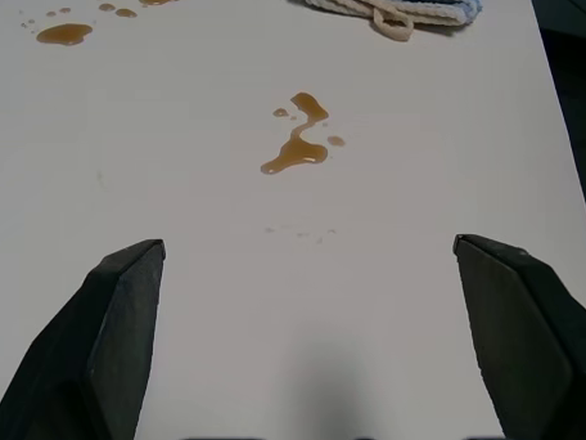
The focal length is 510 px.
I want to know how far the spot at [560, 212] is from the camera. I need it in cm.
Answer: 27.1
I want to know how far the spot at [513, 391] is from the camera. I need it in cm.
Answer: 9.4
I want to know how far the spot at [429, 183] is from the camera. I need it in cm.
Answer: 27.2
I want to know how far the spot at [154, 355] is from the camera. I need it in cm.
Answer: 17.6
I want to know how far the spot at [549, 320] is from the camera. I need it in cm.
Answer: 8.6
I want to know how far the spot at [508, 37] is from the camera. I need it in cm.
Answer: 41.7
